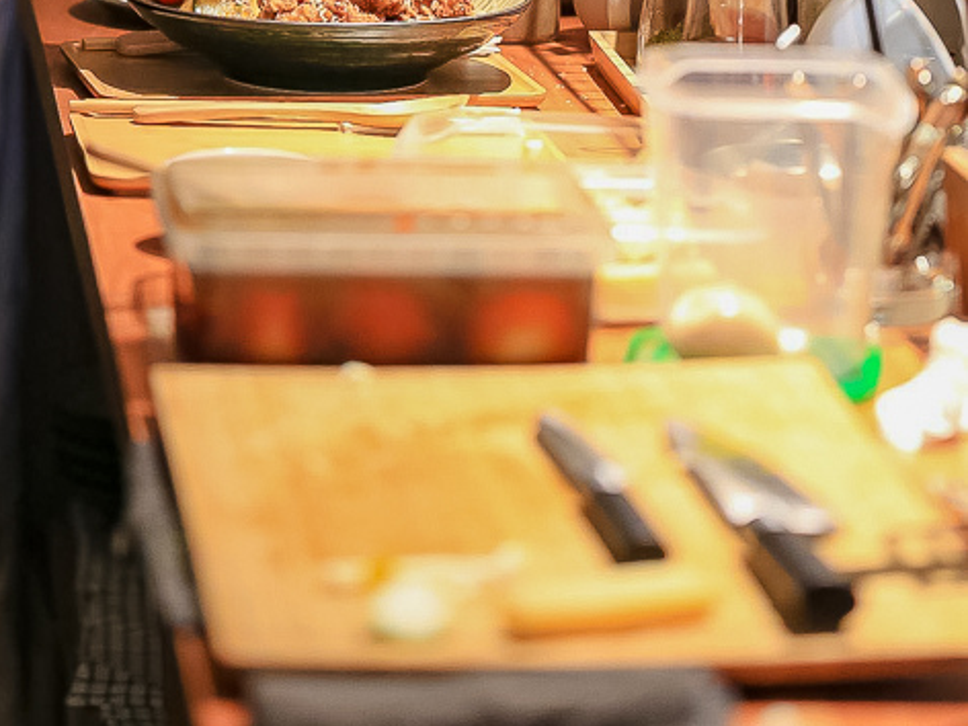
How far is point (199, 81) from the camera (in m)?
2.196
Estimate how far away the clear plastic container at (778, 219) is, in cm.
171.1
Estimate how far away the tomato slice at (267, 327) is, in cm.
168.4
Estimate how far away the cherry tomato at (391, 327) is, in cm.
168.4
